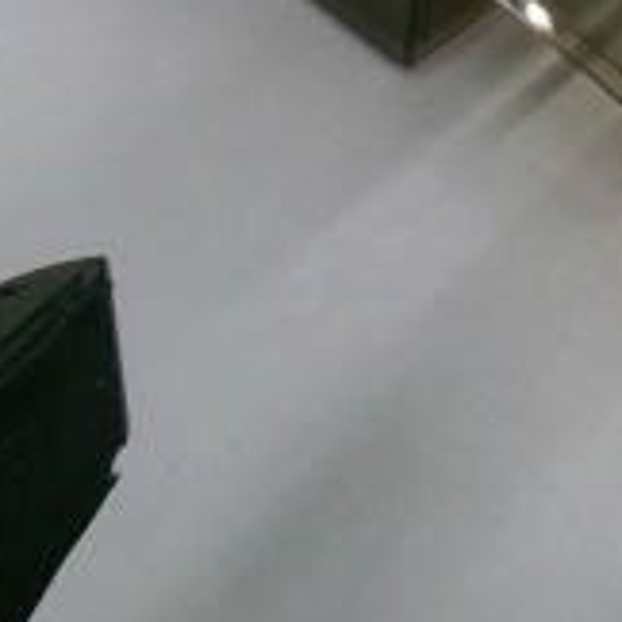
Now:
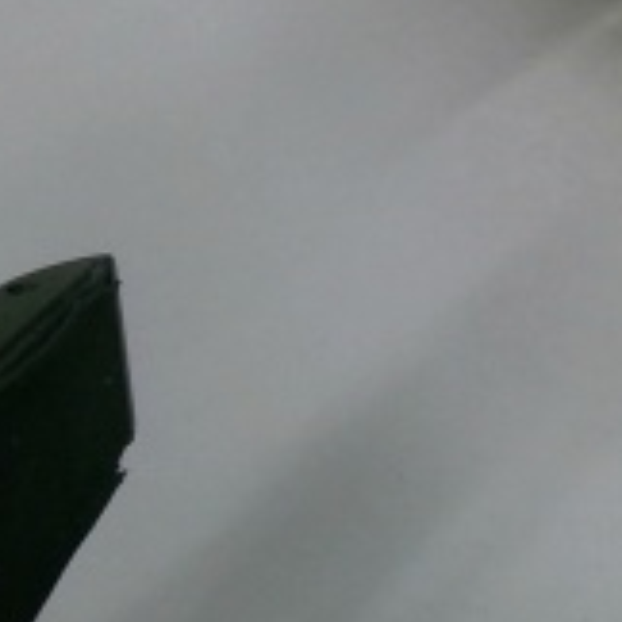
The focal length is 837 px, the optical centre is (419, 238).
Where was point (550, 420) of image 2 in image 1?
[403, 593]
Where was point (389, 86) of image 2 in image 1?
[238, 205]
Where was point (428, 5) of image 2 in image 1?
[284, 108]
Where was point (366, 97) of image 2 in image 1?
[212, 220]
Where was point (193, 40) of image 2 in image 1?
[23, 164]
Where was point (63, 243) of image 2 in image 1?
out of view
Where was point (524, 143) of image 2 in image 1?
[383, 263]
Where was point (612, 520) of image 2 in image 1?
out of view
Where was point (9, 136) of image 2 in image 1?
out of view
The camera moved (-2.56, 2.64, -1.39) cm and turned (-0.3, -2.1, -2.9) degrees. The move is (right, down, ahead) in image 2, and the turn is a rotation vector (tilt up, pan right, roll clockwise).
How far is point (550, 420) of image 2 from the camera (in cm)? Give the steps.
Match in image 1: (403, 593)
Lens distortion: small
Corrected for the turn = (403, 593) rotated by (0.3, 2.1, 2.9) degrees = (416, 587)
Parallax in y = 587 - 420 = 167 px
Pixels from centre = 587 - 238 = 349 px
Depth = (focal length · move down - pixels from centre · move ahead) / parallax = (837 · 2.64 - 349 · (-1.39)) / 167 = (2209.68 - (-485.11)) / 167 = 2694.79 / 167 = 16.1 cm
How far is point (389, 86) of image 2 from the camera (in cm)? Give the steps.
Match in image 1: (238, 205)
Lens distortion: small
Corrected for the turn = (238, 205) rotated by (0.3, 2.1, 2.9) degrees = (272, 193)
Parallax in x = 272 - 389 = -117 px
Pixels from centre = 272 - 419 = -147 px
Depth = (focal length · move right - pixels from centre · move ahead) / parallax = (837 · (-2.56) - (-147) · (-1.39)) / (-117) = (-2142.72 - 204.33) / (-117) = -2347.05 / (-117) = 20.1 cm
